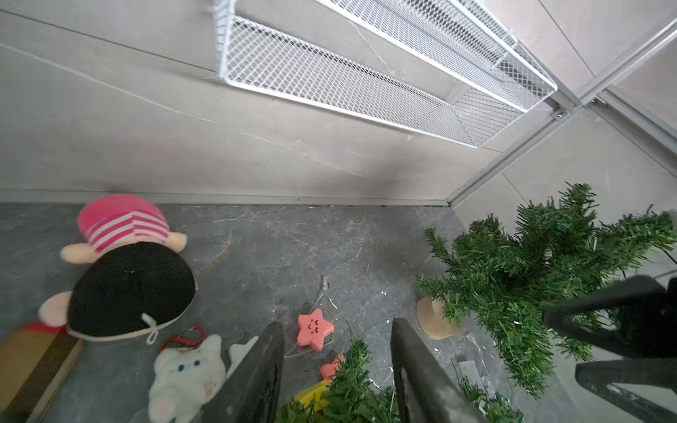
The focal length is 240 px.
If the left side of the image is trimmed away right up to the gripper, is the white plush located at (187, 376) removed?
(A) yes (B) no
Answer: A
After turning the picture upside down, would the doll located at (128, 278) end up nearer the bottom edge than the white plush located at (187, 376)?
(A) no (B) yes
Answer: B
